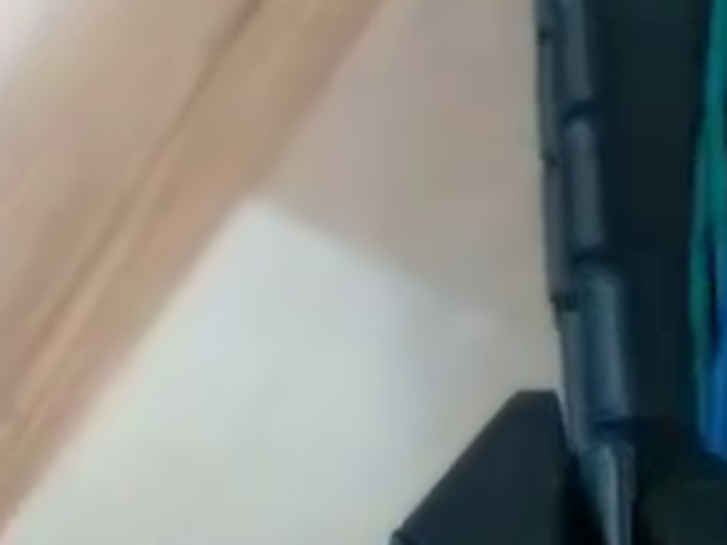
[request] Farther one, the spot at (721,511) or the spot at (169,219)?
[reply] The spot at (169,219)
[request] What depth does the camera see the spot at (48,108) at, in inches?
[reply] Around 5.6 inches
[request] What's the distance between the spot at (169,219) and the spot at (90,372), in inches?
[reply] Around 0.8 inches
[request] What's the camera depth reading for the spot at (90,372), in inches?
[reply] Around 5.1 inches
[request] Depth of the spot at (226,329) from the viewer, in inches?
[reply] Around 5.2 inches
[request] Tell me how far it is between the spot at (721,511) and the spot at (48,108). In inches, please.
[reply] Around 3.8 inches
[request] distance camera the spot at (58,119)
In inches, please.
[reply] Around 5.6 inches
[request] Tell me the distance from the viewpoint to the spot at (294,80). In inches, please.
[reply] Around 5.8 inches
